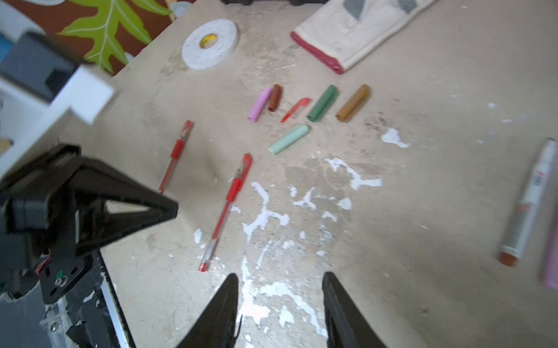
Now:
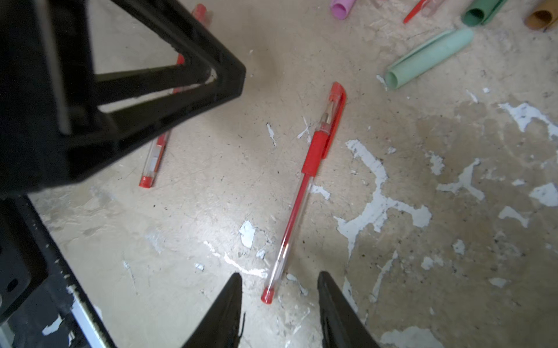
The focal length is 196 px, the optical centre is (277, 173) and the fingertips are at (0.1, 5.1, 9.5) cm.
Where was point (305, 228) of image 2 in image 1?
[226, 230]
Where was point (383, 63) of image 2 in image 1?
[271, 142]
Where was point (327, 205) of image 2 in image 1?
[238, 217]
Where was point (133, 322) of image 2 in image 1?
[132, 291]
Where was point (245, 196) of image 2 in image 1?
[199, 215]
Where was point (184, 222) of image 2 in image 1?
[167, 231]
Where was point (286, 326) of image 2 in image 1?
[211, 287]
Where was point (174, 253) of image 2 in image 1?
[159, 249]
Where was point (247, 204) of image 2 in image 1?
[200, 219]
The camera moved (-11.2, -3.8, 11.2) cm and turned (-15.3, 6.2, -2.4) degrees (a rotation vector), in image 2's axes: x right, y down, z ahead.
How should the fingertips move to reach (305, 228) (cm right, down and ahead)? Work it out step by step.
Same point in image 1: (226, 230)
Lens distortion: small
With the camera's turn undone = (226, 230) rotated by (15.3, -6.2, 2.4) degrees = (204, 175)
Disparity in x = 204 - 305 = -101 px
Pixels from centre = 204 - 277 = -73 px
Depth = (focal length * move right - pixels from centre * move ahead) / disparity = (196 * (-11.2) - (-73) * 11.2) / (-101) = (-2195.2 - (-817.6)) / (-101) = -1377.6 / (-101) = 13.6 cm
Right of the camera ≈ 2.0 cm
Down from the camera ≈ 3.6 cm
From the fingertips = (right, down, depth) - fingertips = (2.0, 3.6, 13.6) - (0.1, 5.1, 9.5) = (1.9, -1.5, 4.1) cm
Between the fingers? no
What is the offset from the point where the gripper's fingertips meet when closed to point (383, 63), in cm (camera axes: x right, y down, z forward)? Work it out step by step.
Same point in image 1: (271, 142)
Lens distortion: small
With the camera's turn undone = (271, 142) rotated by (15.3, -6.2, 2.4) degrees = (251, 83)
Disparity in x = 251 - 383 = -132 px
Pixels from centre = 251 - 277 = -26 px
Depth = (focal length * move right - pixels from centre * move ahead) / disparity = (196 * (-11.2) - (-26) * 11.2) / (-132) = (-2195.2 - (-291.2)) / (-132) = -1904 / (-132) = 14.4 cm
Right of the camera ≈ 7.7 cm
Down from the camera ≈ -7.5 cm
From the fingertips = (right, down, depth) - fingertips = (7.7, -7.5, 14.4) - (0.1, 5.1, 9.5) = (7.6, -12.6, 4.9) cm
Between the fingers? no
